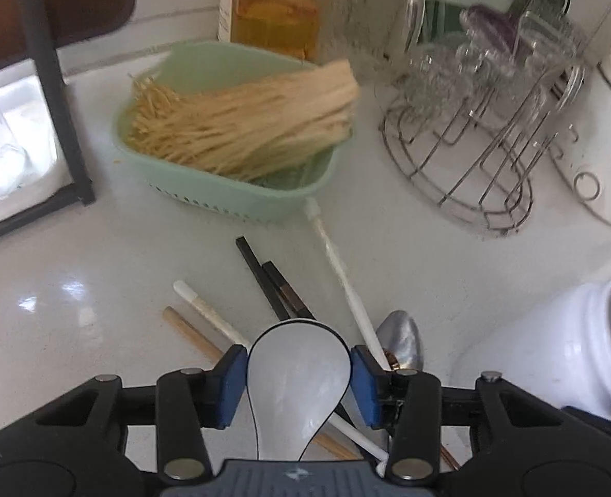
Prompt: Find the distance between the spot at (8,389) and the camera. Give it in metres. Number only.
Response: 0.165

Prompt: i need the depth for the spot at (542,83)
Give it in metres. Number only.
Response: 0.303

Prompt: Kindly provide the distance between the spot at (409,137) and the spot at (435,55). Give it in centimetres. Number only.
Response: 9.4

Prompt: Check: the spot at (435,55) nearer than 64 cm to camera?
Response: yes

